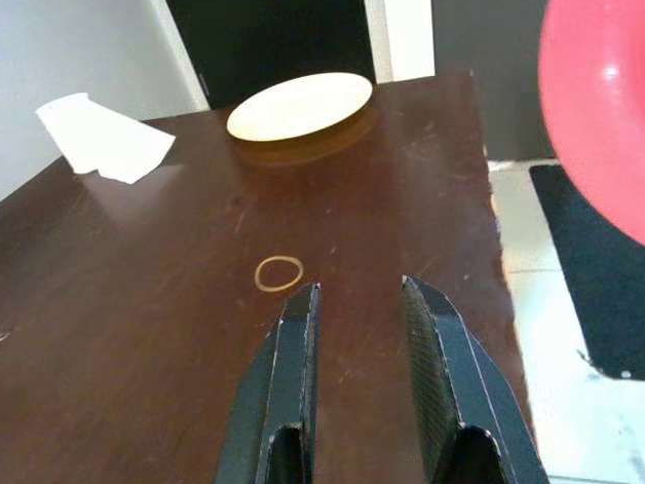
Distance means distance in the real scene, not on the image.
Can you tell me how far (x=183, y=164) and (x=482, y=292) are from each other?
423mm

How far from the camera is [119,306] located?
359 millimetres

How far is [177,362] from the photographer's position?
11.63 inches

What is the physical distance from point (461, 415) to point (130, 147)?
2.031 ft

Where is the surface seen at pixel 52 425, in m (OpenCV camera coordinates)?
(-0.177, 0.121, 0.277)

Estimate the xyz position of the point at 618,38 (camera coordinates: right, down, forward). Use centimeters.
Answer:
(17.1, -11.7, 23.9)

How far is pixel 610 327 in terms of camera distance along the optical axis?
89.2 centimetres

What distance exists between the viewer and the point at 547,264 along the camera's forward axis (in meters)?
1.058

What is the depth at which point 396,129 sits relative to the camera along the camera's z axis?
0.484 metres

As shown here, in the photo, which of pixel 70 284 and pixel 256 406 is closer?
pixel 256 406

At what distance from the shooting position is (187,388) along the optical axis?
0.902ft

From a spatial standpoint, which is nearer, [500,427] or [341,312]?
[500,427]

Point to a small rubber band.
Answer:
(278, 271)

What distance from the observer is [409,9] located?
1209 millimetres

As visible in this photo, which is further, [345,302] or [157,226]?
[157,226]

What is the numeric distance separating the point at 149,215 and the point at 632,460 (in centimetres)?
85.6

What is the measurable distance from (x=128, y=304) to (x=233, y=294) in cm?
9.7

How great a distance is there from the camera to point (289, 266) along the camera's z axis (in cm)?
34.5
